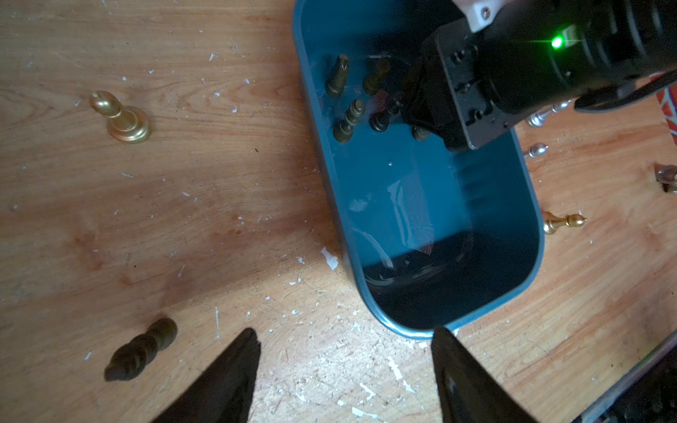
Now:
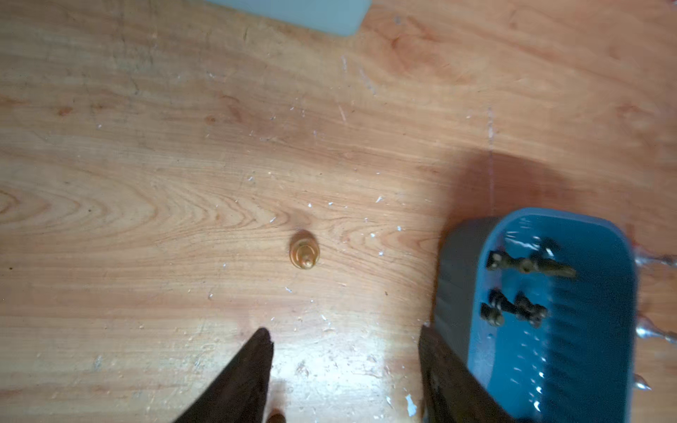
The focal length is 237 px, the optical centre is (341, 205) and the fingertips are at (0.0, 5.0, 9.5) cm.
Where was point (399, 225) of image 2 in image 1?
[246, 78]
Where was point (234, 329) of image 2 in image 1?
[63, 237]
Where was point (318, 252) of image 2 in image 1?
[147, 122]
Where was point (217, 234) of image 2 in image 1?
[2, 135]
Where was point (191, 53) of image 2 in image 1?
out of view
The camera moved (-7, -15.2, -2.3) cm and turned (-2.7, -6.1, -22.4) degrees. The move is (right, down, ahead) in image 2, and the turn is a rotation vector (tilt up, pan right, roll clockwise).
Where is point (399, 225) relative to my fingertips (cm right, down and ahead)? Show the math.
Same point in image 1: (246, 78)
Lens distortion: small
With the camera's turn undone = (246, 78) rotated by (2.7, 6.1, 22.4) degrees = (328, 45)
Parallax in y = 45 - 225 = -180 px
Pixels from centre = 45 - 205 = -160 px
Depth = (focal length · move down - pixels from centre · move ahead) / parallax = (237 · (-15.2) - (-160) · (-2.3)) / (-180) = (-3602.4 - 368) / (-180) = -3970.4 / (-180) = 22.1 cm
Right of the camera = (x - centre x) · depth / focal length = (399 - 341) · 22.1 / 237 = 5.4 cm
Down from the camera = (y - centre y) · depth / focal length = (225 - 205) · 22.1 / 237 = 1.9 cm
From the fingertips = (right, down, depth) - fingertips = (5.4, 1.9, 22.1) - (0.0, 5.0, 9.5) = (5.4, -3.1, 12.6) cm
Would the fingertips close on that exact spot? no
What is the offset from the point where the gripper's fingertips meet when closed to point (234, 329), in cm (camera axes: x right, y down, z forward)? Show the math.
Same point in image 1: (63, 237)
Lens distortion: small
With the camera's turn undone = (63, 237) rotated by (2.7, 6.1, 22.4) degrees = (125, 131)
Parallax in y = 131 - 329 = -198 px
Pixels from centre = 131 - 205 = -74 px
Depth = (focal length · move down - pixels from centre · move ahead) / parallax = (237 · (-15.2) - (-74) · (-2.3)) / (-198) = (-3602.4 - 170.2) / (-198) = -3772.6 / (-198) = 19.1 cm
Right of the camera ≈ -8.6 cm
Down from the camera ≈ 9.3 cm
From the fingertips = (right, down, depth) - fingertips = (-8.6, 9.3, 19.1) - (0.0, 5.0, 9.5) = (-8.6, 4.3, 9.6) cm
Would the fingertips close on that exact spot? no
